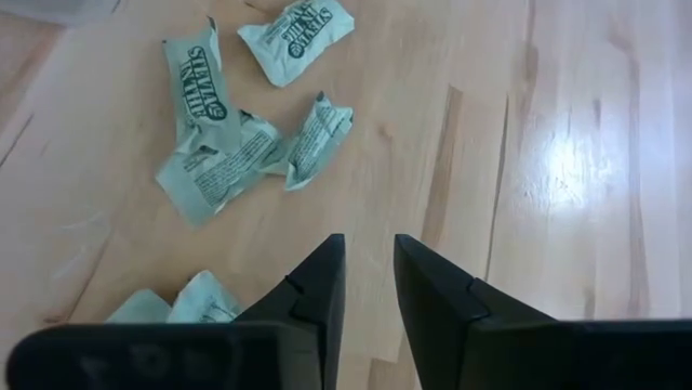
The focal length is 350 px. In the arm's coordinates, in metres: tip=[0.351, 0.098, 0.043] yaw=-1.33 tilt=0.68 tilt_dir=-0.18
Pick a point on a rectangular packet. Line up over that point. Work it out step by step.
Rectangular packet: at (308, 153)
Going straight down, the gripper lands at: (328, 263)
Offset right in the picture ≈ -0.014 m
Offset up in the picture ≈ 0.046 m
Picture right, in the arm's axes = (cos(yaw), sin(yaw)) = (cos(-1.33), sin(-1.33)) = (0.238, -0.971)
Picture up, in the arm's axes = (-sin(yaw), cos(yaw)) = (0.971, 0.238)
Move = offset right × picture right + offset up × picture up = -0.014 × (0.238, -0.971) + 0.046 × (0.971, 0.238) = (0.041, 0.025) m
Target = tip + move = (0.351, 0.098) + (0.041, 0.025) = (0.392, 0.123) m
Length of the move = √(0.041² + 0.025²) = 0.048 m
Lined up before the move (within 0.02 m)? 0.048 ≥ 0.02, so no
